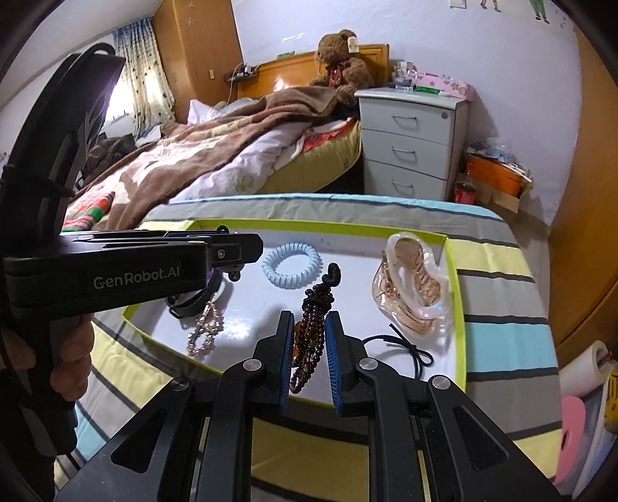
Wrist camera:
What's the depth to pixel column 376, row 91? ~741 millimeters.
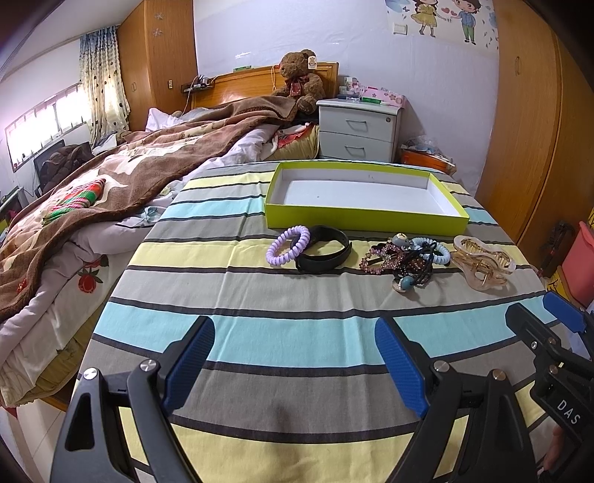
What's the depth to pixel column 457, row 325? ~169 millimeters.
